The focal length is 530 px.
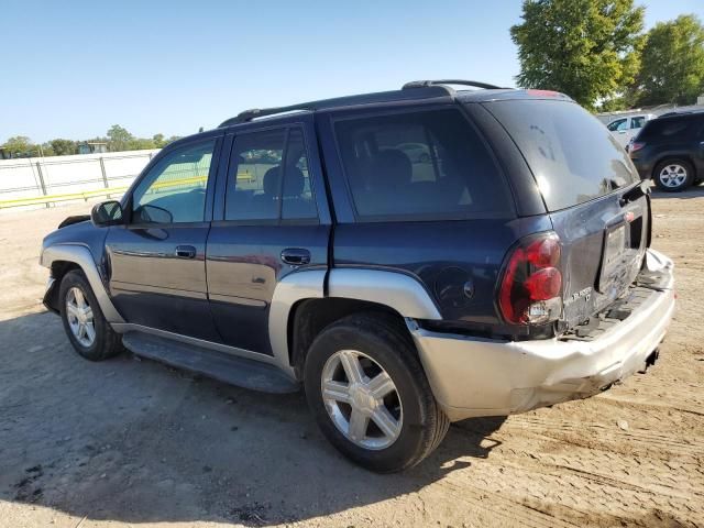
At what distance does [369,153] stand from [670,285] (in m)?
1.93

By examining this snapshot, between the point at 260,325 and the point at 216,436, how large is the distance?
811 mm

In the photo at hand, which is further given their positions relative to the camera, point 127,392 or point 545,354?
point 127,392

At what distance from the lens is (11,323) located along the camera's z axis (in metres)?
6.17

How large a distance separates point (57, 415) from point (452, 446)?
2.86 meters

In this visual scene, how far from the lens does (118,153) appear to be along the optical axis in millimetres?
28812

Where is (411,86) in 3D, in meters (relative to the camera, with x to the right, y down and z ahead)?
(0.32, -0.94, 2.80)

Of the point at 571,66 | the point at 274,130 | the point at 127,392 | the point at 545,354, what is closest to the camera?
the point at 545,354

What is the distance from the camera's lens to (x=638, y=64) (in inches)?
1468

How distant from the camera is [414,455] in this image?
2699 millimetres

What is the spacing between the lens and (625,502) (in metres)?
2.49

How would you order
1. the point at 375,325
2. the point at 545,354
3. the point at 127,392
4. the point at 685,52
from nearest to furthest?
the point at 545,354, the point at 375,325, the point at 127,392, the point at 685,52

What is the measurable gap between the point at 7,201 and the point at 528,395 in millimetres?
22900

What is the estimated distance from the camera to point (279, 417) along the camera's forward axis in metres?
3.59

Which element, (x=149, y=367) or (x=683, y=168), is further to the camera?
(x=683, y=168)

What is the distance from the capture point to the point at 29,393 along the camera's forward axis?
4297 mm

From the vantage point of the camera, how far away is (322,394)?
9.86 feet

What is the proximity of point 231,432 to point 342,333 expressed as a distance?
1.23 m

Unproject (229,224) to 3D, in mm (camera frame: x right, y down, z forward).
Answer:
(-802, -255, 3451)

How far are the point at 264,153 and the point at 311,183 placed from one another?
54 cm

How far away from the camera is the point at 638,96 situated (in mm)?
72500

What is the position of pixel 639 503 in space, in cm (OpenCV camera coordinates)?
(135, 112, 247)

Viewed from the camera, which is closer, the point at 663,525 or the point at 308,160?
the point at 663,525
